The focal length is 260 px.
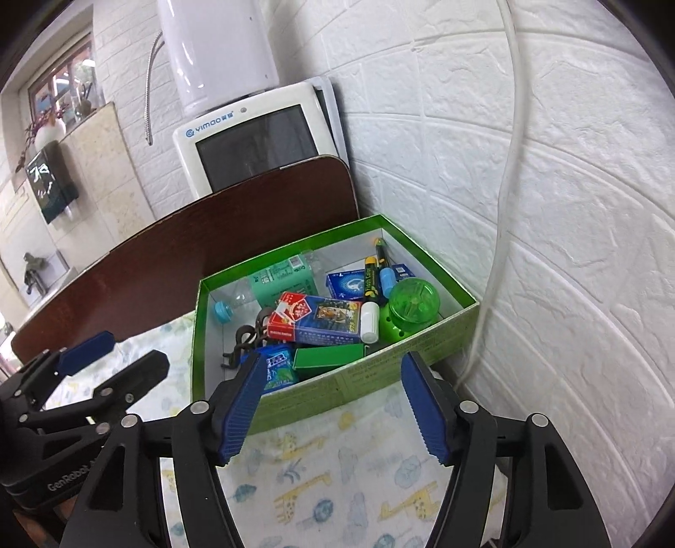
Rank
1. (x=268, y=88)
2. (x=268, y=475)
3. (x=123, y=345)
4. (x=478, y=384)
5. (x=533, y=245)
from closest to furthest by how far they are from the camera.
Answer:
(x=533, y=245) < (x=268, y=475) < (x=478, y=384) < (x=268, y=88) < (x=123, y=345)

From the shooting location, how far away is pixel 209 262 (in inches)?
12.90

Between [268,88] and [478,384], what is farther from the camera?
[268,88]

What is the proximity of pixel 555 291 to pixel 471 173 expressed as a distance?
0.110 meters

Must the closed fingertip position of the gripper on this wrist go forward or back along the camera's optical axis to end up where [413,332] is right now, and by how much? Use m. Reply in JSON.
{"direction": "forward", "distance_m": 0.100}

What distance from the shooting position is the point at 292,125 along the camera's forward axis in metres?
0.314

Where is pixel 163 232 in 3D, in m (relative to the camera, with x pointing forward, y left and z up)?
(0.280, 0.224, 0.073)

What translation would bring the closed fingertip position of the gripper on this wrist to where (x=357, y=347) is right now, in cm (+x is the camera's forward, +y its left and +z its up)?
(8.1, -1.7, -1.3)

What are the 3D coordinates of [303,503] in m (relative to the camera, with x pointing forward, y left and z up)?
(0.164, 0.028, -0.184)

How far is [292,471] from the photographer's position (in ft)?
0.618

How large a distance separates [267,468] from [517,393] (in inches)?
10.03

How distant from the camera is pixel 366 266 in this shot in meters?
0.310

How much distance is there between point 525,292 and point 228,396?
0.675 ft

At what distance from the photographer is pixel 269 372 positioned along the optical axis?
0.213 metres

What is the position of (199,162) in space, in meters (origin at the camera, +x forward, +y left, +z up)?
(0.292, 0.188, 0.174)

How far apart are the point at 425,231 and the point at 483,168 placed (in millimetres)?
118

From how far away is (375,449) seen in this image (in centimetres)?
19.3

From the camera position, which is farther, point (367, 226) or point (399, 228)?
point (367, 226)

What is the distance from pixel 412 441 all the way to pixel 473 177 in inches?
8.89

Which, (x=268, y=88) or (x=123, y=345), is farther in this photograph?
(x=123, y=345)

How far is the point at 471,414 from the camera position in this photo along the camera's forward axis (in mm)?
66

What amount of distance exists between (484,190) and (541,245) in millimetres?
61

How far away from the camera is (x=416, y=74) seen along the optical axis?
0.519 feet

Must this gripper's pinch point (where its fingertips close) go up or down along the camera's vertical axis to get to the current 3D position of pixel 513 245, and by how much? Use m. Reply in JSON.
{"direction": "up", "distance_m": 0.068}

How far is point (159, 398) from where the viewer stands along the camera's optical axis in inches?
10.53

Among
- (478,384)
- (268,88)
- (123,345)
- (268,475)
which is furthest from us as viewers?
(123,345)

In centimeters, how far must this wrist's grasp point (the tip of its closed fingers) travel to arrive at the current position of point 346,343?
10.4
